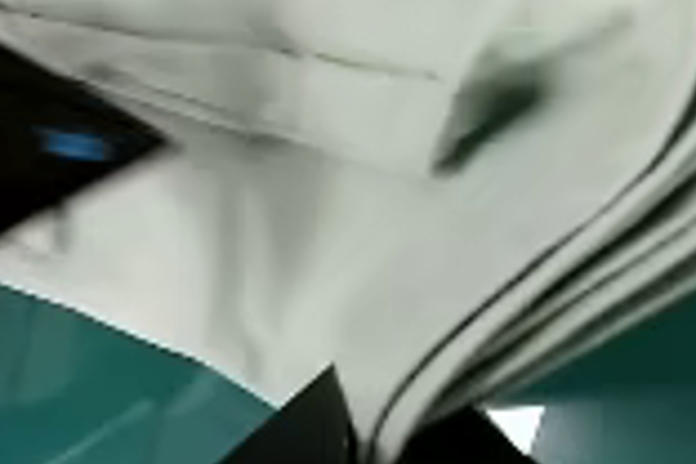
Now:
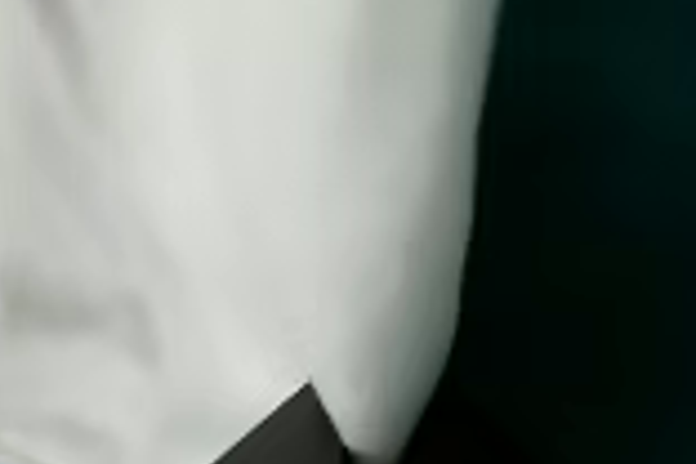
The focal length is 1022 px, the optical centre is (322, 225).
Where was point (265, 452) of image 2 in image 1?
on the gripper
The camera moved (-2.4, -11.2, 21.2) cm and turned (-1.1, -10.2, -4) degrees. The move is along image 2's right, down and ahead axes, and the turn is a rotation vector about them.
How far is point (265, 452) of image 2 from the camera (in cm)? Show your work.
Match in image 1: it moves with the camera, so can't triangulate
Depth by eye ≈ 12.7 cm
